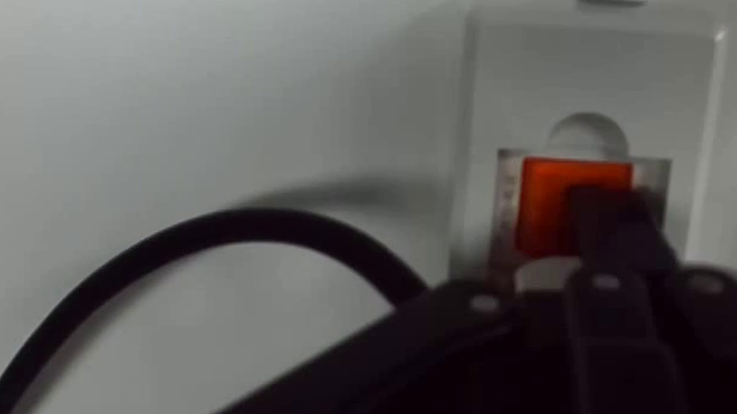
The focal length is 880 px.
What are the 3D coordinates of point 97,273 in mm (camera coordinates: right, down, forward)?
(-66, 16, 223)

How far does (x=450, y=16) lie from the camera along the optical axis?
0.636 ft

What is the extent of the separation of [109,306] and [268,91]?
2.73 inches

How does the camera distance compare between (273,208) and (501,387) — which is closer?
(501,387)

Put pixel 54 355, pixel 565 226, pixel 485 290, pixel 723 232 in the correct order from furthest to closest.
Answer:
pixel 54 355 → pixel 723 232 → pixel 565 226 → pixel 485 290

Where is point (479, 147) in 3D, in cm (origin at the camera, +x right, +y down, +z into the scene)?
(2.1, -1.1, 16.2)

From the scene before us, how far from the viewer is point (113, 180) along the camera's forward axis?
8.46 inches

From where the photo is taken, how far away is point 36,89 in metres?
0.209

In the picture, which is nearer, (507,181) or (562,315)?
(562,315)

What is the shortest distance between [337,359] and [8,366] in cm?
15.3

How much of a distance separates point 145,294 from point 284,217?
0.042m

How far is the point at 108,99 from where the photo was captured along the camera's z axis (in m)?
0.208

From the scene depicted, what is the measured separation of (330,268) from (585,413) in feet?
0.428

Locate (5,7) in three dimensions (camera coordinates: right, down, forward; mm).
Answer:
(-81, -45, 202)

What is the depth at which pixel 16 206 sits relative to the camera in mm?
219

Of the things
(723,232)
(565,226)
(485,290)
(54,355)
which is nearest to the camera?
(485,290)

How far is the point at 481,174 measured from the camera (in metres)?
0.165

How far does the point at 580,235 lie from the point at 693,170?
0.031 meters

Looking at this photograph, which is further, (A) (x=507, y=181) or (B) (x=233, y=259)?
(B) (x=233, y=259)

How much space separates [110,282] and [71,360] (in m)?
0.025

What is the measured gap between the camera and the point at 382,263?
20.9 cm

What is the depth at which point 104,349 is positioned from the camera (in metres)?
0.231

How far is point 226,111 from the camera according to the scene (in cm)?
20.7
